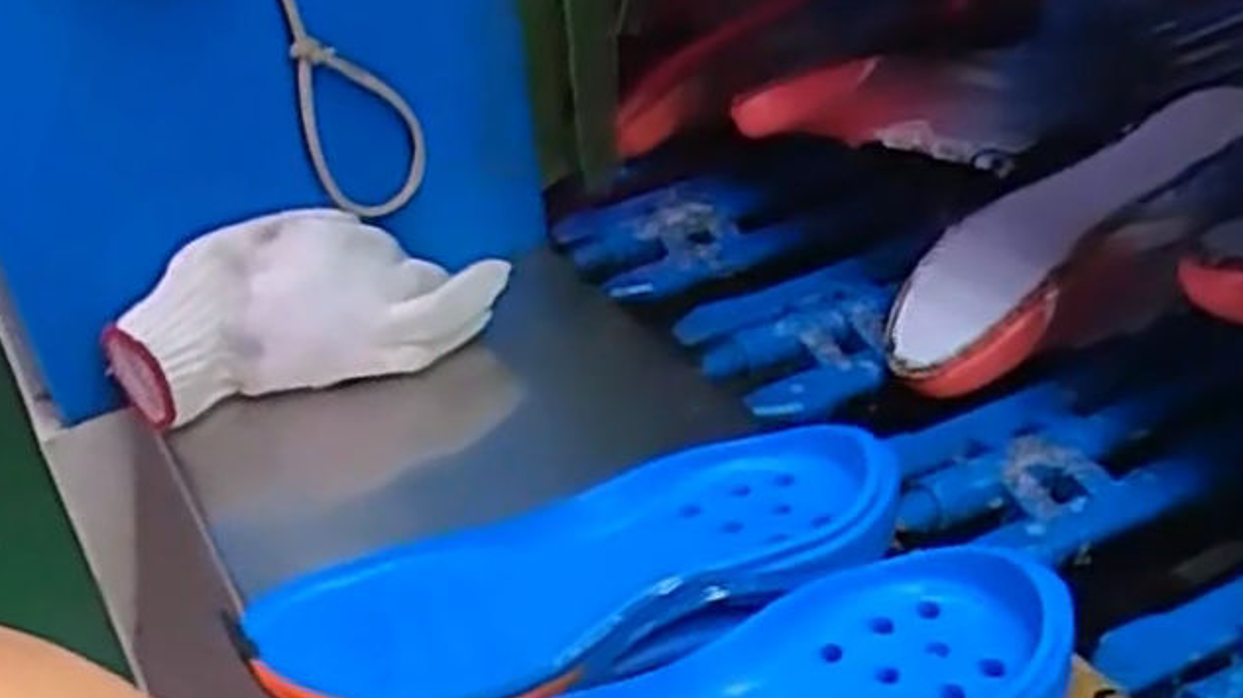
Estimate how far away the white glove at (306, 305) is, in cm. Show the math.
Endpoints: (104, 354), (506, 261)
Physical size ~ 19.7 cm
Apparent size = sqrt((506 - 104)**2 + (354 - 261)**2) = 413 px
Focal length ~ 1390 px
Distance = focal length * physical size / apparent size = 1390 * 19.7 / 413 = 66.3 cm
